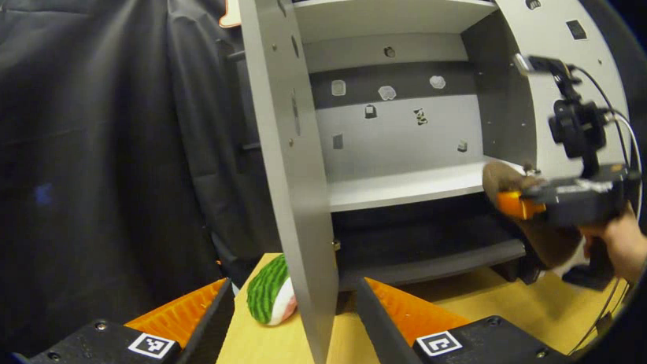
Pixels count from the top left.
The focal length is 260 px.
how far is it the green-striped shoe at (269, 291) to the low bottom ledge at (437, 264)
In m, please.

approximately 0.394 meters

Of the low bottom ledge at (437, 264) and the point at (452, 120), which lies nearer to the camera?

the low bottom ledge at (437, 264)

What distance separates the point at (452, 120) from the point at (252, 252), in m?

approximately 0.822 meters

Seen from the camera, which is farther off, the green-striped shoe at (269, 291) or the point at (252, 252)?

the point at (252, 252)

Need depth of the point at (220, 75) from the camera. In m, please.

approximately 0.662 meters

Would the point at (145, 9) be more than 0.3 meters from the camera in this shot? Reply YES or NO.

YES

Please compute the straight-line distance between the point at (218, 167) and the point at (183, 37). In m, please.

approximately 0.523 meters

